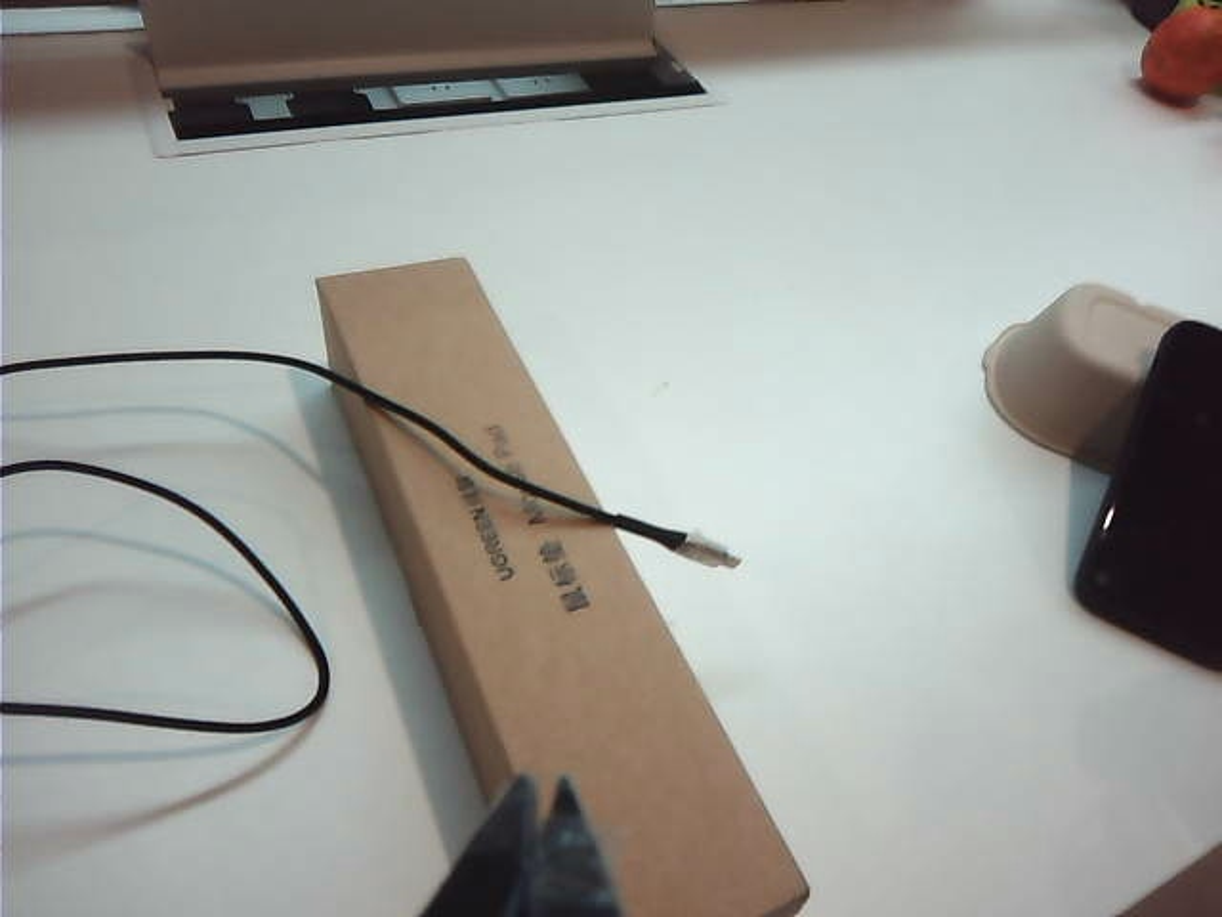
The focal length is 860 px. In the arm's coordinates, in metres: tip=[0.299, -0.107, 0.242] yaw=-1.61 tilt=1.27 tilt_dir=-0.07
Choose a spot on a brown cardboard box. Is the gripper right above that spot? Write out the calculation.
Brown cardboard box: pixel (556, 612)
Spot straight below the gripper: below the image
Offset right in the image ≈ 0.003 m
Offset up in the image ≈ 0.121 m
Image right, in the arm's axes = (cos(yaw), sin(yaw)) = (cos(-1.61), sin(-1.61)) = (-0.039, -0.999)
Image up, in the arm's axes = (-sin(yaw), cos(yaw)) = (0.999, -0.039)
Move = offset right × image right + offset up × image up = 0.003 × (-0.039, -0.999) + 0.121 × (0.999, -0.039) = (0.121, -0.008) m
New position = tip + move = (0.299, -0.107) + (0.121, -0.008) = (0.420, -0.115) m
Length of the move = √(0.121² + (-0.008)²) = 0.121 m
Lined up (within 0.02 m)? 0.121 ≥ 0.02, so no
